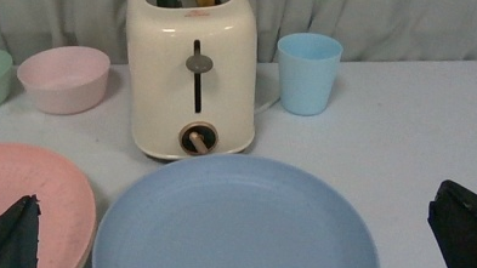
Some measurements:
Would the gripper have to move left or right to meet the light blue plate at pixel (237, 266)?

right

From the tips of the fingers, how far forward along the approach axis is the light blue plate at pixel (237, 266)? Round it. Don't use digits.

twenty centimetres

